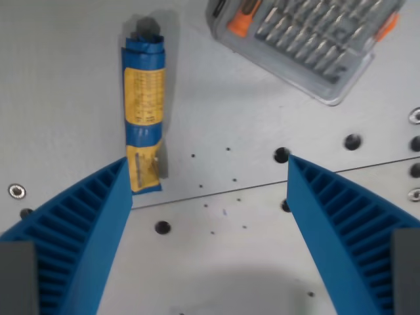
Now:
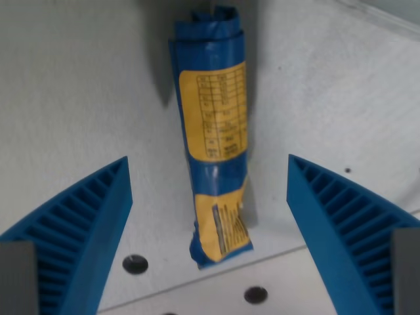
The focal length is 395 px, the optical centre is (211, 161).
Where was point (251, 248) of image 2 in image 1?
[160, 189]
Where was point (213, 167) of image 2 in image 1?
[139, 129]
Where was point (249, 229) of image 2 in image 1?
[161, 178]
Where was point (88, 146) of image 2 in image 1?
[62, 105]
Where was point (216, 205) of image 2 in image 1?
[137, 153]
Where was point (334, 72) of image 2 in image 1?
[222, 84]
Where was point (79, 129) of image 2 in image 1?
[58, 93]
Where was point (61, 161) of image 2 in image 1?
[42, 112]
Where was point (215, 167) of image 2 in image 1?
[140, 129]
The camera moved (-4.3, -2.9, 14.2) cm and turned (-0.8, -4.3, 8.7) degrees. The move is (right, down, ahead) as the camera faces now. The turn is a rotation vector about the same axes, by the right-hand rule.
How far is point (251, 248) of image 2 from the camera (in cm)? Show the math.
Same point in image 1: (160, 189)
Lens distortion: small
Corrected for the turn = (160, 189) rotated by (0.8, 4.3, -8.7) degrees = (194, 188)
Disparity in y = 188 - 248 = -60 px
Pixels from centre = 188 - 161 = 27 px
Depth = (focal length * move down - pixels from centre * move ahead) / disparity = (395 * (-2.9) - 27 * 14.2) / (-60) = (-1145.5 - 383.4) / (-60) = -1528.9 / (-60) = 25.5 cm
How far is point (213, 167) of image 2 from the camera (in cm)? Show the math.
Same point in image 1: (139, 129)
Lens distortion: small
Corrected for the turn = (139, 129) rotated by (0.8, 4.3, -8.7) degrees = (165, 133)
Disparity in x = 165 - 213 = -48 px
Pixels from centre = 165 - 211 = -46 px
Depth = (focal length * move right - pixels from centre * move ahead) / disparity = (395 * (-4.3) - (-46) * 14.2) / (-48) = (-1698.5 - (-653.2)) / (-48) = -1045.3 / (-48) = 21.8 cm
